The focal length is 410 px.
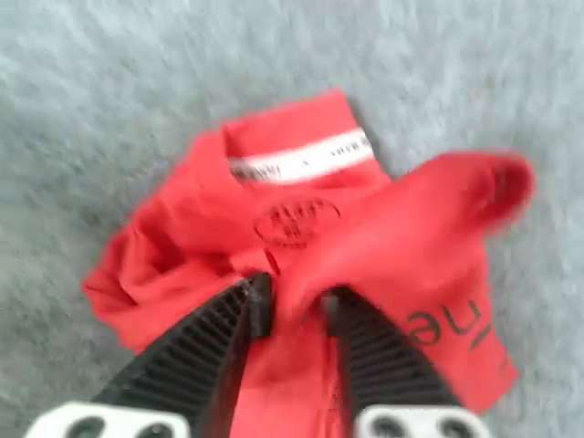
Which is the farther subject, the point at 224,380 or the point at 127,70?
the point at 127,70

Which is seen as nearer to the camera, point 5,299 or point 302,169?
point 302,169

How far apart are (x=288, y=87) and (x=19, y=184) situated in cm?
11.7

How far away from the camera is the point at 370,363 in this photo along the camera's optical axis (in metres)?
0.094

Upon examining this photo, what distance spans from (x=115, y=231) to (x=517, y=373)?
0.204 m

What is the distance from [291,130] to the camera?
157 mm

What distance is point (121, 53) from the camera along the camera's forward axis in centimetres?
16.1

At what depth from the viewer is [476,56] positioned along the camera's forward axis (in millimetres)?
170

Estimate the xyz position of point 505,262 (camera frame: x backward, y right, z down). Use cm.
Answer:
(-19.3, 9.5, 2.0)

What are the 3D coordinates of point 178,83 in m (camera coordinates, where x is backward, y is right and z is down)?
(-0.165, -0.049, -0.054)

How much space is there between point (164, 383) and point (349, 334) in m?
0.046

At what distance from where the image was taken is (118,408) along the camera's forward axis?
0.250ft

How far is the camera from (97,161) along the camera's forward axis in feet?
0.557

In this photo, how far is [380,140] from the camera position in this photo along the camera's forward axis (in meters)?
0.175

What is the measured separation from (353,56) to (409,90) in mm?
27

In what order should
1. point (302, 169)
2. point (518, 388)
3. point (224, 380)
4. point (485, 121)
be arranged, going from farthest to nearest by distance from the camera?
point (518, 388) > point (485, 121) > point (302, 169) > point (224, 380)

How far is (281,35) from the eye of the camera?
16.3cm
